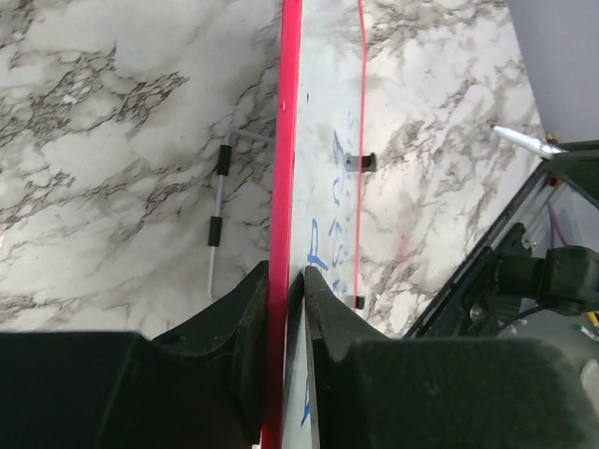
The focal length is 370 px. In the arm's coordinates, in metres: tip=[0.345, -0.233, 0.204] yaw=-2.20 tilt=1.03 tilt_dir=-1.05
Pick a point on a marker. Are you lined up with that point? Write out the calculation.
Marker: pixel (537, 147)
Going straight down, the gripper lands at: (170, 256)
Gap right in the picture ~ 0.216 m
Gap up in the picture ~ 0.081 m
Picture right, in the arm's axes = (cos(yaw), sin(yaw)) = (cos(-2.20), sin(-2.20)) = (-0.589, -0.808)
Picture up, in the arm's axes = (-sin(yaw), cos(yaw)) = (0.808, -0.589)
Move = gap right * picture right + gap up * picture up = 0.216 * (-0.589, -0.808) + 0.081 * (0.808, -0.589) = (-0.062, -0.222) m
Target = tip + move = (0.345, -0.233) + (-0.062, -0.222) = (0.283, -0.455) m
Distance to move = sqrt((-0.062)**2 + (-0.222)**2) = 0.230 m
Lined up (within 0.02 m)? 0.230 >= 0.02, so no
